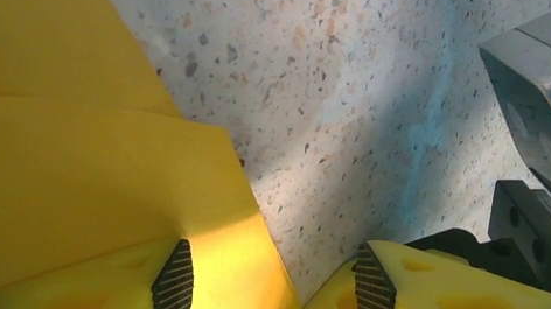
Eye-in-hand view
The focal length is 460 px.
The gap between the jaw tips and the orange-yellow paper at (x=46, y=155) is about 5 cm.
